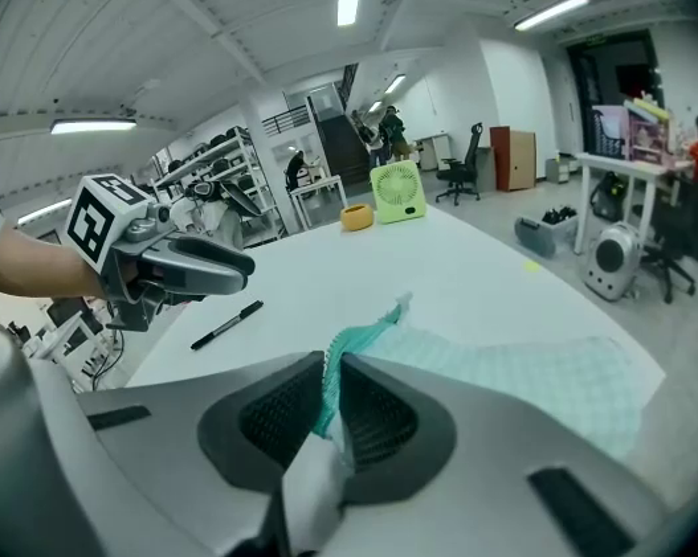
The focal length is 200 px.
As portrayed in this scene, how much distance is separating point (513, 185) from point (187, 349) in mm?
3766

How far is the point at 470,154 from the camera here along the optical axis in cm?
225.5

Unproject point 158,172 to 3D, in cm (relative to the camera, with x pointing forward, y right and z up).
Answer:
(505.6, -724.2, 390.3)

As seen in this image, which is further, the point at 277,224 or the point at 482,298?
the point at 277,224

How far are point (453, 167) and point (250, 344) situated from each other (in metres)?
3.420

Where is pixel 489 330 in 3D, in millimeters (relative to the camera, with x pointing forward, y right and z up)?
(195, 153, -58)

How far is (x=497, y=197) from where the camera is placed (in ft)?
7.731

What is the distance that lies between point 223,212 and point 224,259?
164.1cm

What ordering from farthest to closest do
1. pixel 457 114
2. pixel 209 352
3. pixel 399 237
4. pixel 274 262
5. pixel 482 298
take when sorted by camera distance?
1. pixel 457 114
2. pixel 274 262
3. pixel 399 237
4. pixel 209 352
5. pixel 482 298

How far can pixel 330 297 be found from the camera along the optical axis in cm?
32.6

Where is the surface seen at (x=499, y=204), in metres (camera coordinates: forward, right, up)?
(2.174, 1.975, 0.910)

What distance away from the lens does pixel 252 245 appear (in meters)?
3.184

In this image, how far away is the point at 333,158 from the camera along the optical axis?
532.3cm

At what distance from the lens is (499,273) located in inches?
10.15

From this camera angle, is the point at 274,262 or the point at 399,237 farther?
the point at 274,262

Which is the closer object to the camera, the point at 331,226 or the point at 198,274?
the point at 198,274

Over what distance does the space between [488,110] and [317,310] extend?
3760mm

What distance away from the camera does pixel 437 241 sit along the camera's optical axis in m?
0.381

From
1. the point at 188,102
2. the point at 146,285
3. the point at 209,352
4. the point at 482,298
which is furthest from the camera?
the point at 188,102

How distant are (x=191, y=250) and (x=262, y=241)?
10.964 ft

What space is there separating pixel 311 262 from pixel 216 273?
29.9 centimetres

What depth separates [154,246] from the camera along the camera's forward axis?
14.0 cm

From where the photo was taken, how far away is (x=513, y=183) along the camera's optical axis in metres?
2.352
